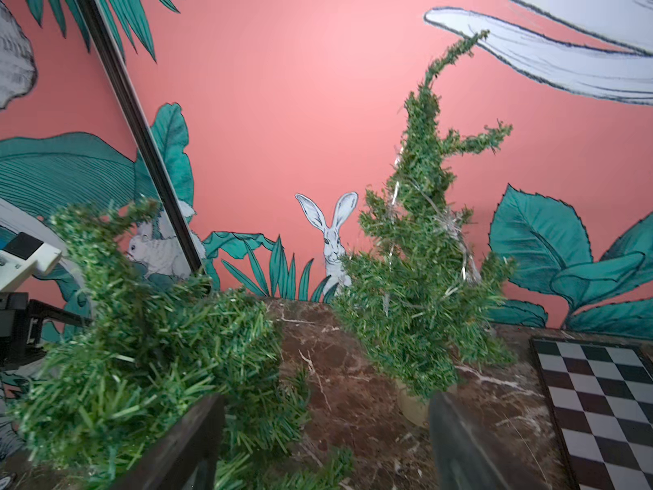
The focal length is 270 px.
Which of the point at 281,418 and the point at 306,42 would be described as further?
the point at 306,42

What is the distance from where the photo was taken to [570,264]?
0.521m

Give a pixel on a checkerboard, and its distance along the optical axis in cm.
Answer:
[619, 407], 37.3 cm

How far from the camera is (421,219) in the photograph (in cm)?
30.4

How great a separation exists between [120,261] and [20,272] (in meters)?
0.256

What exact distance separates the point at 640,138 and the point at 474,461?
1.944 ft

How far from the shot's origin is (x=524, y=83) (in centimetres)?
45.4

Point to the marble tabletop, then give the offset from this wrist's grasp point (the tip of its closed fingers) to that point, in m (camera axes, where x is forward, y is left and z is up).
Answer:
(349, 365), offset (0.465, -0.047, -0.178)

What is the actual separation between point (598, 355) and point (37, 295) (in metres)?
1.099

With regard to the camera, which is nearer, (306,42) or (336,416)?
(336,416)

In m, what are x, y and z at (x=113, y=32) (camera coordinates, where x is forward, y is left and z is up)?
(0.719, 0.560, 0.520)

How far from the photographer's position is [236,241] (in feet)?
2.796

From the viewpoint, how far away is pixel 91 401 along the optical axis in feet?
0.504

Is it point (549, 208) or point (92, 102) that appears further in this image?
point (92, 102)

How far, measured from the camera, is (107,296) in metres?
0.178

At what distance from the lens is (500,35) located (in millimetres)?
444

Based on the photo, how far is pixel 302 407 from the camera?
0.814 ft

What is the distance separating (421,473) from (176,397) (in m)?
0.362

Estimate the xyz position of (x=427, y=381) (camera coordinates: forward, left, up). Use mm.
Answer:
(285, -105, -132)
